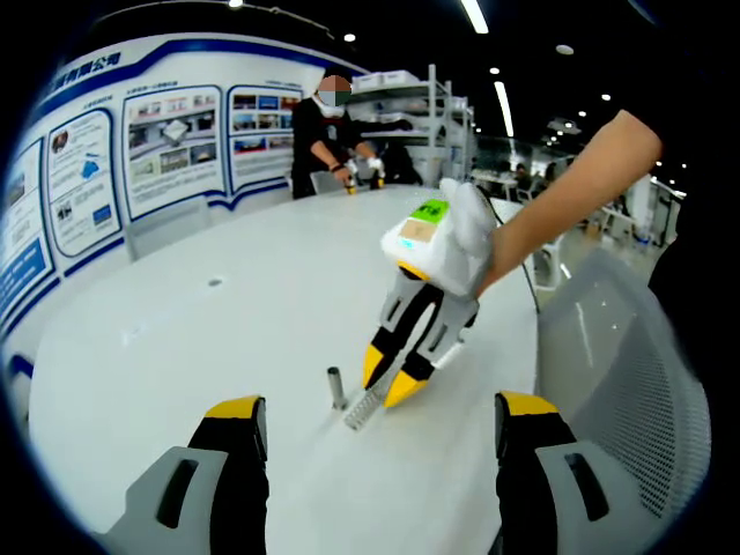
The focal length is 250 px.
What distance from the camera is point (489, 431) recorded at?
0.647ft

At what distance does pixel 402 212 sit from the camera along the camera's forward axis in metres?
0.97

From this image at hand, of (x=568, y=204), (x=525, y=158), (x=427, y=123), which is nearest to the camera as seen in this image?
(x=568, y=204)

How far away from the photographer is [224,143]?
164.9 centimetres

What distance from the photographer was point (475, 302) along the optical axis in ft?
0.61

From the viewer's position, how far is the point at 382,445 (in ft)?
0.64

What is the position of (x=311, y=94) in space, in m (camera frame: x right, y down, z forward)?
(-0.760, -2.222, 2.175)

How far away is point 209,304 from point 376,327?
0.32 metres

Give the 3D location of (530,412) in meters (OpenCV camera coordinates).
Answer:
(0.062, 0.052, 0.075)

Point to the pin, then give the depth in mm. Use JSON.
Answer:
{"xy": [335, 387], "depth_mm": 209}

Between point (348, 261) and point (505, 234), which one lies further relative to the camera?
point (348, 261)

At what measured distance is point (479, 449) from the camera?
0.18 metres

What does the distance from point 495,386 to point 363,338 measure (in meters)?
0.18

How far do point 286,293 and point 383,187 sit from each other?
55.75 inches

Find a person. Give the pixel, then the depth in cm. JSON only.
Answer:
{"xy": [330, 127], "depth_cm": 141.5}

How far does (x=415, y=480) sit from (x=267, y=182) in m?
2.68

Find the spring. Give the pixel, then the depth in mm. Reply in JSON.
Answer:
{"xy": [360, 412], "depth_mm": 227}

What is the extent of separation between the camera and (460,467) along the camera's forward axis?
0.551 ft

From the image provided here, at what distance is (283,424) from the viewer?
0.680 feet

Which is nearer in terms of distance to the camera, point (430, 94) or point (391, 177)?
point (430, 94)
